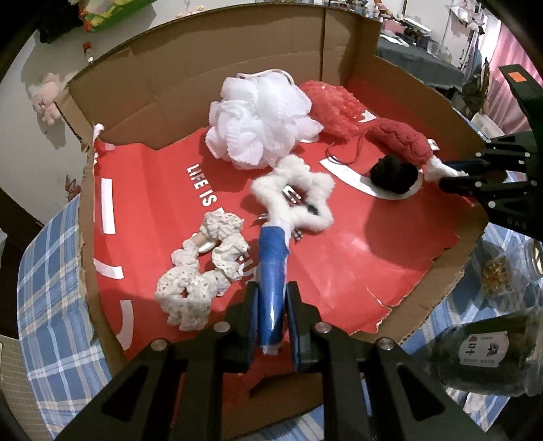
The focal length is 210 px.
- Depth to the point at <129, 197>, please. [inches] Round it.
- 6 inches
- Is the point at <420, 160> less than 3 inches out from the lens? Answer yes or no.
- no
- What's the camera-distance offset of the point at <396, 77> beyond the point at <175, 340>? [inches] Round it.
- 3 inches
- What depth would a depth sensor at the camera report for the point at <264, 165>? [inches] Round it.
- 6 inches
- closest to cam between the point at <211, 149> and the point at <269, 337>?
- the point at <269, 337>
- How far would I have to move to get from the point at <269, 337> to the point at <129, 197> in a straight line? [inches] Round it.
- 6 inches
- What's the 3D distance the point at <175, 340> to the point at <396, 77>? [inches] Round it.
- 14 inches
